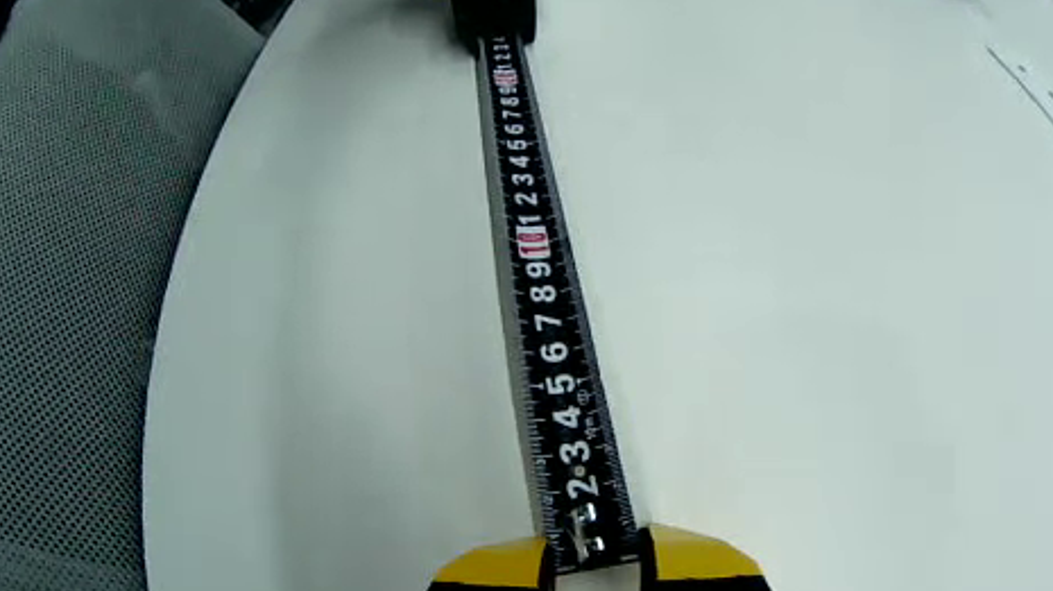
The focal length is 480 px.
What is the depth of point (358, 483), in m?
0.136
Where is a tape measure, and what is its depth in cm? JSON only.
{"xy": [587, 517], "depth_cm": 11.5}
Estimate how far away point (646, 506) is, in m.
0.130
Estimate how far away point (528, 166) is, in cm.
17.7
